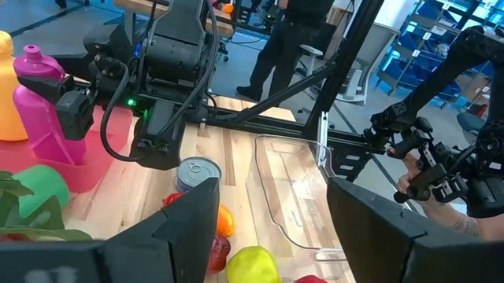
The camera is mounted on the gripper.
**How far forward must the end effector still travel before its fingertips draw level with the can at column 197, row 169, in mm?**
346 millimetres ahead.

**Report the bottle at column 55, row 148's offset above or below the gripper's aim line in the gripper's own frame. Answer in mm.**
The gripper should go 80 millimetres down.

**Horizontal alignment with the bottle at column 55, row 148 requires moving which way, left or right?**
It's left for the bottle at column 55, row 148.

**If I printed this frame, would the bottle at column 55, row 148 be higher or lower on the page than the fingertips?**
The bottle at column 55, row 148 is higher in the frame.

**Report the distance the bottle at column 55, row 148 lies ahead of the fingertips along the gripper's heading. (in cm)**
Around 25.4 centimetres forward.

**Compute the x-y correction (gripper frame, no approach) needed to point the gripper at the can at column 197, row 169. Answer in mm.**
Shift 119 millimetres left and 157 millimetres down.

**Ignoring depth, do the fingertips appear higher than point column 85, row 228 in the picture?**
Yes.

